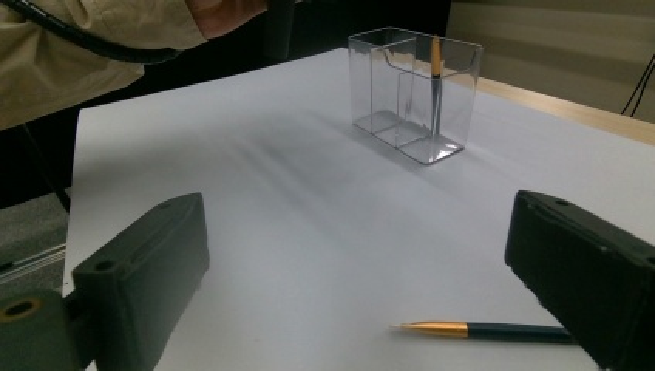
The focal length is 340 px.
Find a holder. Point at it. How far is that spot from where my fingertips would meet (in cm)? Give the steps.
Where the fingertips would meet: at (353, 204), depth ≈ 11.2 cm
Holder: at (414, 93), depth ≈ 29.7 cm
Ahead = object depth − fingertip depth = 29.7 − 11.2 = 18.5 cm
Right of the fingertips ≈ 6.9 cm
Down from the fingertips ≈ -8.7 cm
Distance = √(ahead² + right² + down²) = √(18.5² + 6.9² + (-8.7)²) = 21.6 cm
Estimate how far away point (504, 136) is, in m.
0.353
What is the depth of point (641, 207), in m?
0.252
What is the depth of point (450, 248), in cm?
23.6
